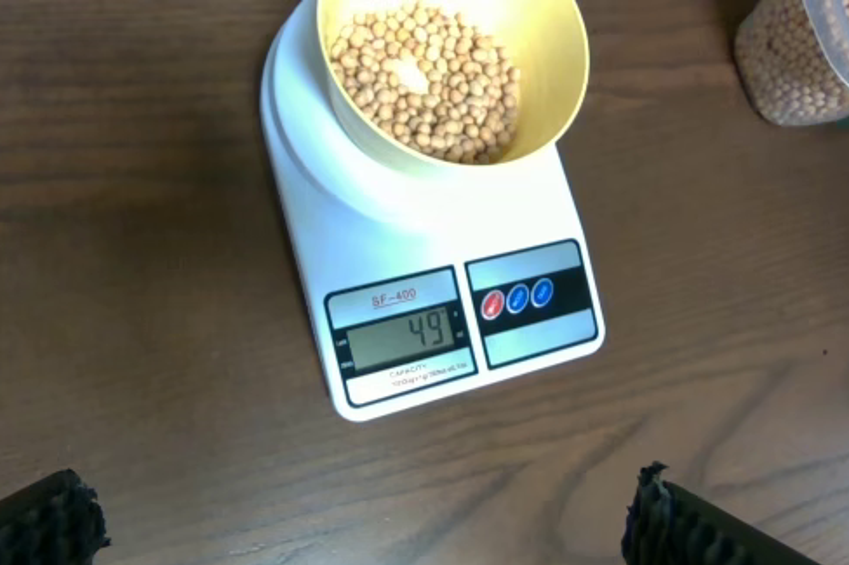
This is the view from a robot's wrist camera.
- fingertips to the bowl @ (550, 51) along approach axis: 217 mm
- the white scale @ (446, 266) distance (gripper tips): 195 mm
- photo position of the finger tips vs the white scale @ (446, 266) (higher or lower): lower
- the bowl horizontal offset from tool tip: right: 85 mm
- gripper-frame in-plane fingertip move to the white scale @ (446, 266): right: 38 mm / down: 29 mm
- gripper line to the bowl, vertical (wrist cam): up: 67 mm
